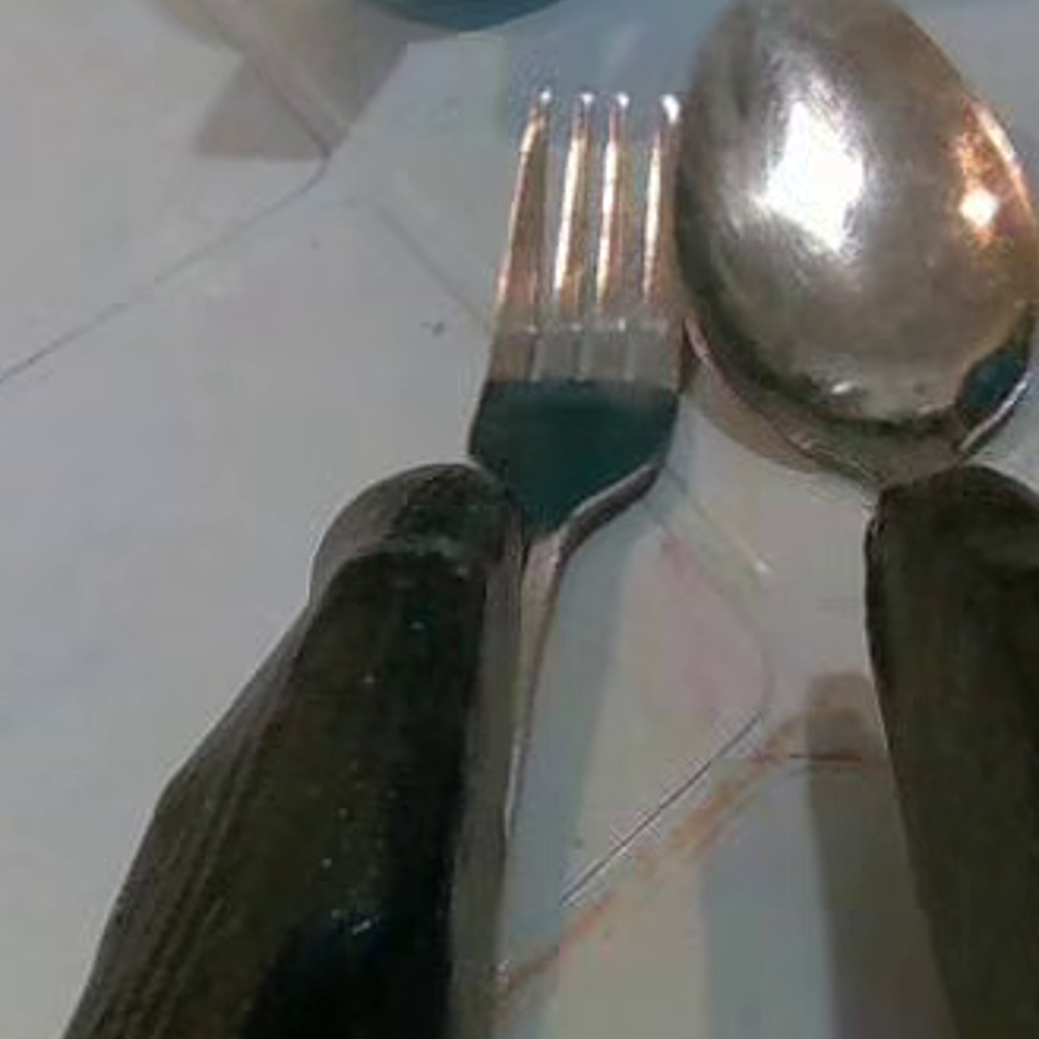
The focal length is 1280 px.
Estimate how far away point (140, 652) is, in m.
0.129
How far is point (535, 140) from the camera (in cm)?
16.9
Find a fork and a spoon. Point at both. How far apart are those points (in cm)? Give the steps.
Fork: pixel (585, 314), depth ≈ 14.5 cm
Spoon: pixel (860, 219), depth ≈ 12.8 cm
Difference in the image plane ≈ 2.8 cm
Depth difference = 14.5 − 12.8 = 1.7 cm
Distance = √(difference in the image plane² + depth difference²) = √(2.8² + 1.7²) = 3.3 cm
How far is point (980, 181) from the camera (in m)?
0.128
